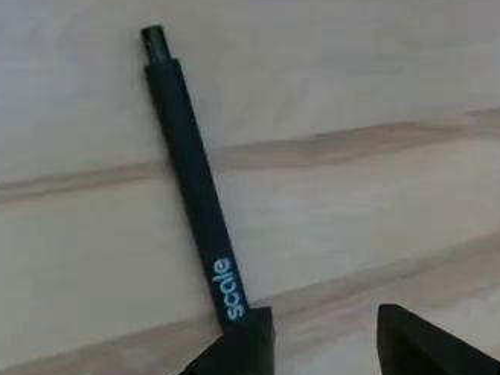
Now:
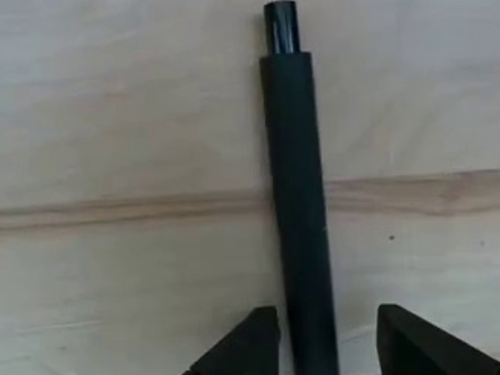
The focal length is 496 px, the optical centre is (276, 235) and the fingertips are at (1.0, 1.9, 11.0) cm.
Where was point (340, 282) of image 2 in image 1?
[241, 223]
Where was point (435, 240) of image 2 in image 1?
[307, 186]
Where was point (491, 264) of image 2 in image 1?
[353, 201]
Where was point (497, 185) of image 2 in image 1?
[346, 142]
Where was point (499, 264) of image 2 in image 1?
[359, 201]
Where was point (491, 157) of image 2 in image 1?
[337, 122]
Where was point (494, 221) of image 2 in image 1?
[349, 169]
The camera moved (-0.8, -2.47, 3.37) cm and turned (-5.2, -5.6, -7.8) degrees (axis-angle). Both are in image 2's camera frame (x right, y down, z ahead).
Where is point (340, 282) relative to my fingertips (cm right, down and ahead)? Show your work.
Same point in image 1: (241, 223)
Lens distortion: small
With the camera's turn undone = (241, 223) rotated by (5.2, 5.6, 7.8) degrees = (294, 177)
Disparity in y = 177 − 282 = -105 px
Pixels from centre = 177 − 235 = -58 px
Depth = (focal length × move down − pixels from centre × move ahead) / disparity = (496 × (-2.47) − (-58) × 3.37) / (-105) = (-1225.12 − (-195.46)) / (-105) = -1029.66 / (-105) = 9.8 cm
Right of the camera = (x − centre x) × depth / focal length = (340 − 276) × 9.8 / 496 = 1.3 cm
Down from the camera = (y − centre y) × depth / focal length = (282 − 235) × 9.8 / 496 = 0.9 cm
Offset = (right, down, depth) − fingertips = (1.3, 0.9, 9.8) − (1.0, 1.9, 11.0) = (0.3, -1.0, -1.2) cm
Is that point where the fingertips would close? maybe
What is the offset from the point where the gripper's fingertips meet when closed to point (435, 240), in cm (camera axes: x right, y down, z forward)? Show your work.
Same point in image 1: (307, 186)
Lens distortion: small
With the camera's turn undone = (307, 186) rotated by (5.2, 5.6, 7.8) degrees = (366, 147)
Disparity in y = 147 − 240 = -93 px
Pixels from centre = 147 − 235 = -88 px
Depth = (focal length × move down − pixels from centre × move ahead) / disparity = (496 × (-2.47) − (-88) × 3.37) / (-93) = (-1225.12 − (-296.56)) / (-93) = -928.56 / (-93) = 10.0 cm
Right of the camera = (x − centre x) × depth / focal length = (435 − 276) × 10.0 / 496 = 3.2 cm
Down from the camera = (y − centre y) × depth / focal length = (240 − 235) × 10.0 / 496 = 0.1 cm
Offset = (right, down, depth) − fingertips = (3.2, 0.1, 10.0) − (1.0, 1.9, 11.0) = (2.2, -1.8, -1.0) cm
Is that point where the fingertips would close? no
